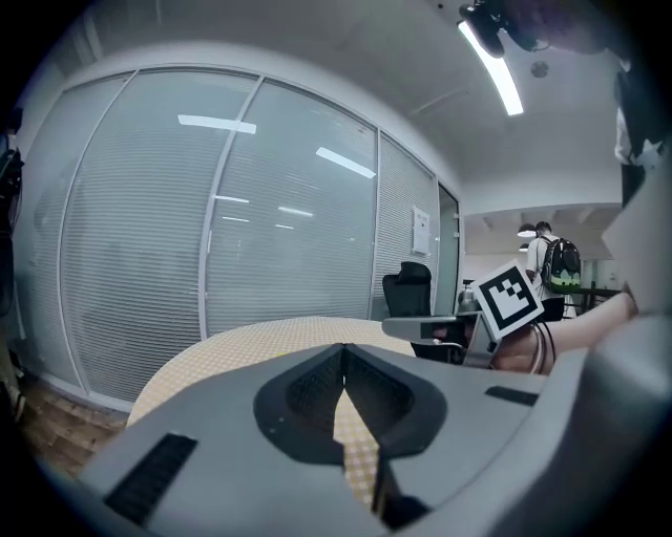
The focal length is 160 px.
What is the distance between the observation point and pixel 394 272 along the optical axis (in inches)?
51.74

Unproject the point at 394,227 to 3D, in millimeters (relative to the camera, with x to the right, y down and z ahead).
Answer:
(484, -358, 1292)

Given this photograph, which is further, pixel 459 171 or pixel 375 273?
pixel 459 171

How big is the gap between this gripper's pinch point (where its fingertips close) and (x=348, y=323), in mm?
717

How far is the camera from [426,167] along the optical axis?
1.558 m

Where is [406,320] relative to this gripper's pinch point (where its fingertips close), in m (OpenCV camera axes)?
(0.081, 0.014, 0.080)

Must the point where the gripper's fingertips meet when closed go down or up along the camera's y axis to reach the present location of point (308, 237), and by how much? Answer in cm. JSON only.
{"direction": "up", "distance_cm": 23.8}

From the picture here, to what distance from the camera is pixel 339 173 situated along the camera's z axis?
39.29 inches

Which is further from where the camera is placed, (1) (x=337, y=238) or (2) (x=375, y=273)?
(2) (x=375, y=273)

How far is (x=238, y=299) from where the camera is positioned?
2.404ft

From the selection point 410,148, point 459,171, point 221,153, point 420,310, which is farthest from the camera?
point 459,171

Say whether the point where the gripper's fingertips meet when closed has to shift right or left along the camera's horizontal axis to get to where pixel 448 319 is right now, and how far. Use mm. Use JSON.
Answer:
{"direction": "right", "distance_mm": 118}

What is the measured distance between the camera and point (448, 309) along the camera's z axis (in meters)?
2.251

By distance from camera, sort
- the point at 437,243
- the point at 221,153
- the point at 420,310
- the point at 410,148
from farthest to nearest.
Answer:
the point at 437,243
the point at 410,148
the point at 420,310
the point at 221,153

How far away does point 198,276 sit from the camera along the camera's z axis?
62.2 cm

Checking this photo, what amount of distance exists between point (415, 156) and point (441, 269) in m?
1.686

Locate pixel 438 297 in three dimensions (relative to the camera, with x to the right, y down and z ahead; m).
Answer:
(1.603, 0.458, 2.261)

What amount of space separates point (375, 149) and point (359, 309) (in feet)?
4.424

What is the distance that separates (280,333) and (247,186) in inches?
29.58

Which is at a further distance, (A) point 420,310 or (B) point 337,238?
(A) point 420,310

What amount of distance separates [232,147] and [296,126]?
440 mm

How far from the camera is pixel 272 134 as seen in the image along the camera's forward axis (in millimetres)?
743

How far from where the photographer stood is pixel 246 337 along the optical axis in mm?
518

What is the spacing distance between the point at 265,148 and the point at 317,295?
93.6 centimetres

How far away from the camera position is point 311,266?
36.81 inches

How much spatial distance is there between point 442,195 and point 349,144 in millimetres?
1819

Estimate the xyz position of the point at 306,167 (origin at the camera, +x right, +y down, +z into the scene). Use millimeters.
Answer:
(-196, -630, 874)
